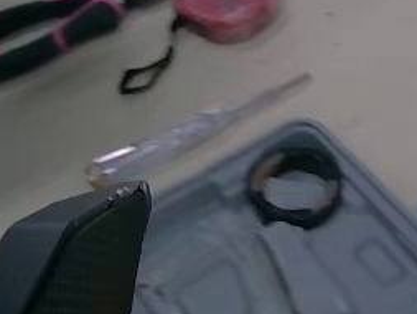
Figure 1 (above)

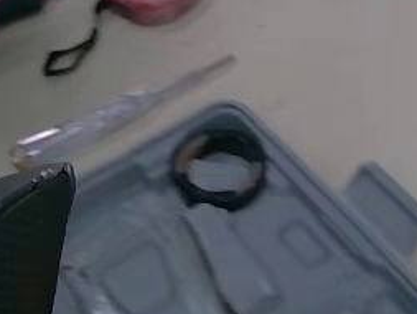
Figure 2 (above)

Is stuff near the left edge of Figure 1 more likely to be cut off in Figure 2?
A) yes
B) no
A
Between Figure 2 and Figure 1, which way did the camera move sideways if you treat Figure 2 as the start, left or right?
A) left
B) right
A
